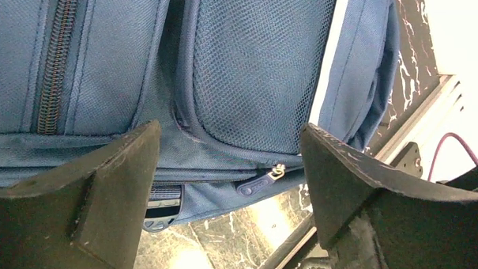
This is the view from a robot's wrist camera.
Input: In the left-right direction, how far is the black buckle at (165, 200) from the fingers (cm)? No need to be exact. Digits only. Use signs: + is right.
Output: -4
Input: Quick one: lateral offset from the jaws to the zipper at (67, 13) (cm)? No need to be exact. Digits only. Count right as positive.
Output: -6
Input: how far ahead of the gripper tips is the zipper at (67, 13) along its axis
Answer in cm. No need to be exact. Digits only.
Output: 2
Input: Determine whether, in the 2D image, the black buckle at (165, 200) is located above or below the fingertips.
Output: below
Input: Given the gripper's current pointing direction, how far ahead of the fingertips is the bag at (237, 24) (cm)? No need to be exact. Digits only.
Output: 5
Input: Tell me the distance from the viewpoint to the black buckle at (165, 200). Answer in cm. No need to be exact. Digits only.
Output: 20
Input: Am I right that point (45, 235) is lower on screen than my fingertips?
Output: yes
